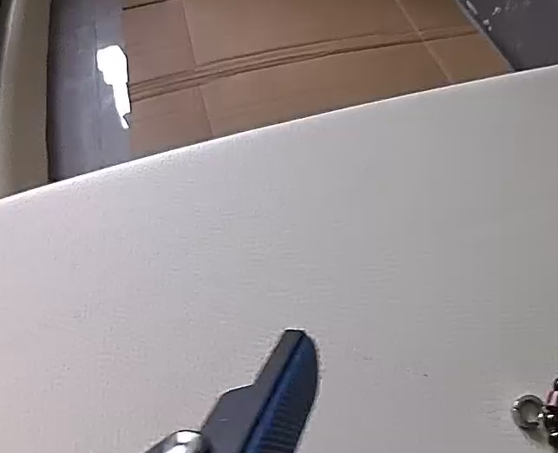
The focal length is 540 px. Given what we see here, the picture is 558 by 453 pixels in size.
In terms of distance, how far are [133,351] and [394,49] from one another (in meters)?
0.848

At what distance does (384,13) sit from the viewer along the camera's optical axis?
38.13 inches

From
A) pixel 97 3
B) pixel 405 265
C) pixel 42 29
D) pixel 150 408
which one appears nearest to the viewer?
pixel 150 408

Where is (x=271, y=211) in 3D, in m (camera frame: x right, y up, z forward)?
(-0.003, 0.006, 0.224)

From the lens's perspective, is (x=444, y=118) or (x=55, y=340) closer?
(x=55, y=340)

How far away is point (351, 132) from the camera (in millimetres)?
245

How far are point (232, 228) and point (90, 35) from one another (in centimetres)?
89.7

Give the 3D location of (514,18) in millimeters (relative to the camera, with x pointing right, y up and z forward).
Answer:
(404, 377, 837)

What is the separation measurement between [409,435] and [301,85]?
0.759 m

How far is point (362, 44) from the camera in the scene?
0.919m

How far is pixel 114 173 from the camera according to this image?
23.5 centimetres

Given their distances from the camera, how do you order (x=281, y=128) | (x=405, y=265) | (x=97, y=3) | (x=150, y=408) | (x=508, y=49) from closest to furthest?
(x=150, y=408) → (x=405, y=265) → (x=281, y=128) → (x=508, y=49) → (x=97, y=3)

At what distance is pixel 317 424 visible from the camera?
17.9 cm

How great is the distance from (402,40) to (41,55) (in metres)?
0.634

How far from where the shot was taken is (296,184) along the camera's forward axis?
0.755 feet

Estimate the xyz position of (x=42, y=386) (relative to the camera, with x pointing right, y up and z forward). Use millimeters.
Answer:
(-95, -60, 186)

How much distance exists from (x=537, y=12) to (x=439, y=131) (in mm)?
706

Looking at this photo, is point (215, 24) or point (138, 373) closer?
point (138, 373)

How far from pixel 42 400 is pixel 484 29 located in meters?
1.001

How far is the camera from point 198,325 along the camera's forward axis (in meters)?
0.199

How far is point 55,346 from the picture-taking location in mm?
194

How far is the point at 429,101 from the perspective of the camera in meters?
0.254
